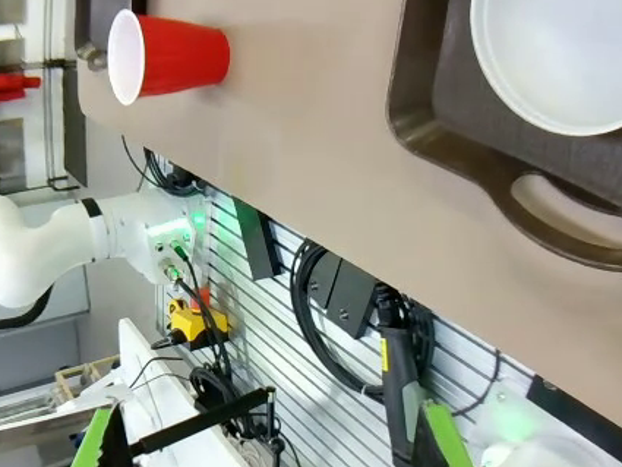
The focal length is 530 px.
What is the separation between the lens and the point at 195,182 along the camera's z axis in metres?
0.932

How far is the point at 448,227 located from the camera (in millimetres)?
368

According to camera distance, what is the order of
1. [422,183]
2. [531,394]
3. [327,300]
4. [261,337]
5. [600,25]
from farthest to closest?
[261,337]
[327,300]
[531,394]
[422,183]
[600,25]

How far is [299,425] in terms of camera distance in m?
0.831

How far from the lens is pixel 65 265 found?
83.8cm

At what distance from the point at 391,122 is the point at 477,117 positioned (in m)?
0.058

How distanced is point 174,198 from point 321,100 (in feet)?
1.883

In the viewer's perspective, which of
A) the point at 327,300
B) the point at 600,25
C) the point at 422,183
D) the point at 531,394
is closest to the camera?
the point at 600,25

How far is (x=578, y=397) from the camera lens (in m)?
0.302

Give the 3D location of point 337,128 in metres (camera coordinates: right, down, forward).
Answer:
(0.023, -0.088, 0.438)

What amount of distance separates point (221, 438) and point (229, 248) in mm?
369

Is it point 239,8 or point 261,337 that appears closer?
point 239,8

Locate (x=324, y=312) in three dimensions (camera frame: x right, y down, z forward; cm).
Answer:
(1.9, 10.7, 72.0)

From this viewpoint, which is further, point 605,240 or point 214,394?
point 214,394

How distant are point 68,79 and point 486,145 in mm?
4241

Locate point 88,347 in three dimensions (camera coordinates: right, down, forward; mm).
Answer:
(-2082, 1061, 4606)

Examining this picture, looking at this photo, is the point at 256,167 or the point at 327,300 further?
the point at 327,300

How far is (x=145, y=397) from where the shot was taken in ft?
3.819

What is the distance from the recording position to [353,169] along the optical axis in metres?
0.432

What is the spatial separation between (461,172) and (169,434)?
508 millimetres

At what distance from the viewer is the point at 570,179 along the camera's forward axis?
28.9cm

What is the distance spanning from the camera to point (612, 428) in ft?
1.319

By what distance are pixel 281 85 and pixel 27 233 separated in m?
0.546
